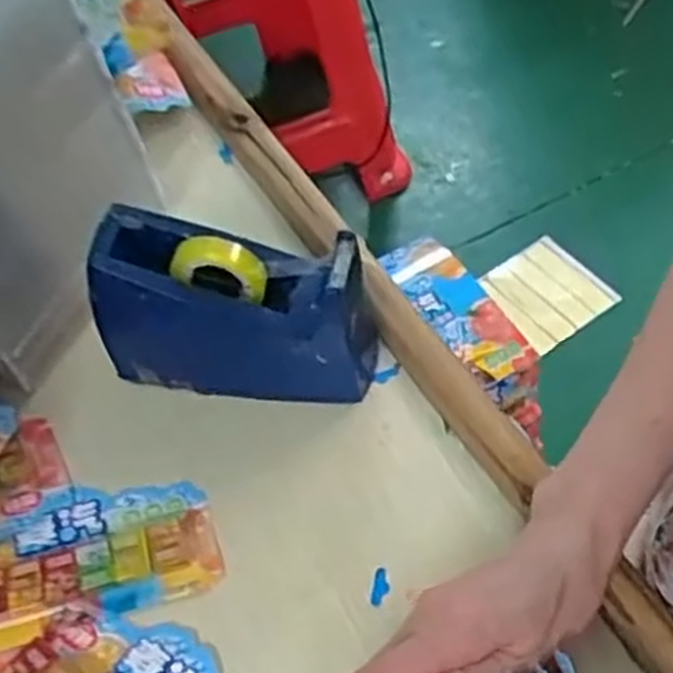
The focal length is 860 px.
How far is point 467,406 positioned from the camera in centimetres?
46.0

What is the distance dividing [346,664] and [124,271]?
21.4cm

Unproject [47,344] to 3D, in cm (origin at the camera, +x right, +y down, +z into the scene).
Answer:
(-15.2, 0.9, 50.7)

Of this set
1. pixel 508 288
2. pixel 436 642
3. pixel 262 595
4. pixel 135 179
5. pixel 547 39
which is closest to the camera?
pixel 436 642

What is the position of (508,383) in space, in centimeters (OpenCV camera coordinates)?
(16.9, 4.6, 83.3)

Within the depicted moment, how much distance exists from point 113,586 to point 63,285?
0.552 ft

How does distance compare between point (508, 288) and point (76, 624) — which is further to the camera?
point (508, 288)

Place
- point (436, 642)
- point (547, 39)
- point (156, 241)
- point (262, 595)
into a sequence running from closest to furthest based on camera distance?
point (436, 642)
point (262, 595)
point (156, 241)
point (547, 39)

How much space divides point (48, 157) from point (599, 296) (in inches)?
37.92

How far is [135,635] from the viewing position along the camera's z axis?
0.41 m

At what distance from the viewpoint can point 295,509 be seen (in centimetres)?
44.5

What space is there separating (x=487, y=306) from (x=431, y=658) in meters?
0.57

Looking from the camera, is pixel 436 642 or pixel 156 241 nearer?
pixel 436 642

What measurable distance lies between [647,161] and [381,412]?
1.11 meters

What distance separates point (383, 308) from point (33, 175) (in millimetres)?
186

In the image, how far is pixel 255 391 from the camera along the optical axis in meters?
0.49

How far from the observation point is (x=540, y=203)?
4.686 feet

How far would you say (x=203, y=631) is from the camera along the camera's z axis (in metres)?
0.41

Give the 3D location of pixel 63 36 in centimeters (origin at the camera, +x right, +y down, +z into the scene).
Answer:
(-12.4, -13.6, 47.7)

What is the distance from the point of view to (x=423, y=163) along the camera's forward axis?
1496 mm

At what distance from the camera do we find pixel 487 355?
0.84 m

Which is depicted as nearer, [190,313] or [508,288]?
[190,313]

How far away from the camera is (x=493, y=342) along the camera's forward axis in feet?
2.77
